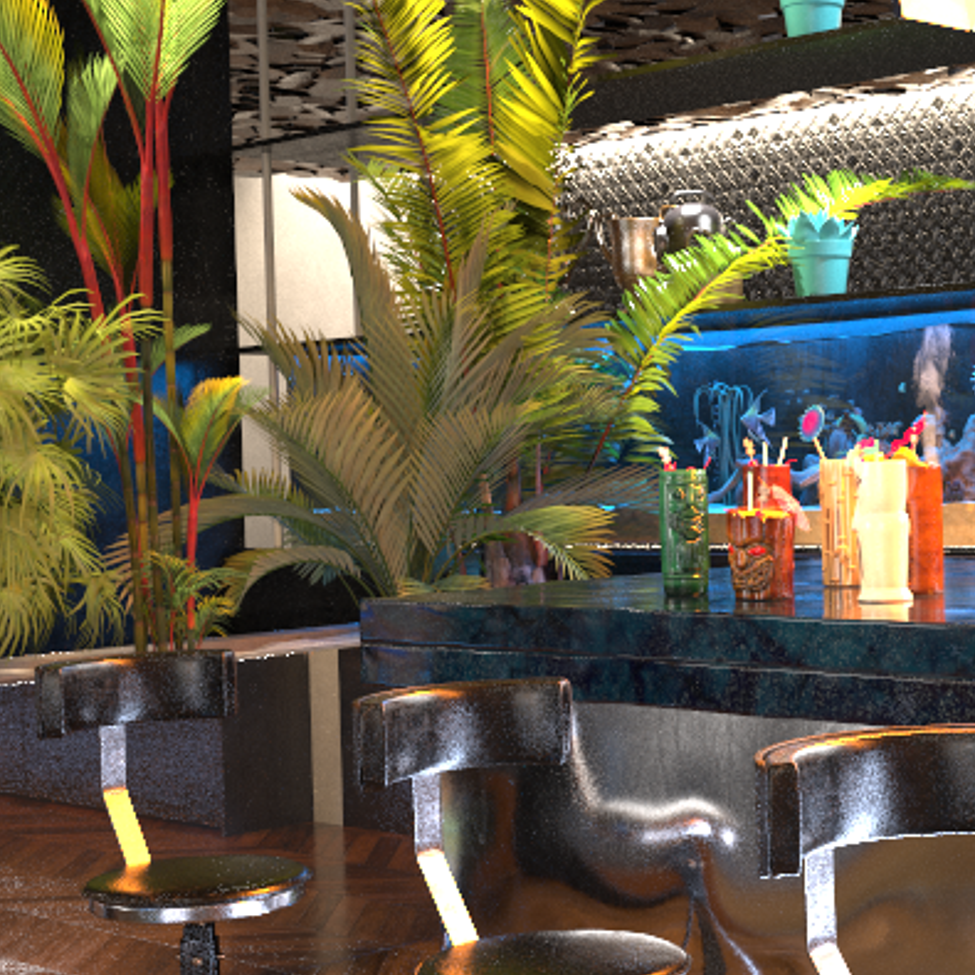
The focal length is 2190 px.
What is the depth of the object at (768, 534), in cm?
335.9
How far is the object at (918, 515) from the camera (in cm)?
334.9
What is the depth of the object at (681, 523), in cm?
348.2
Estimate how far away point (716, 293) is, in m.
7.49
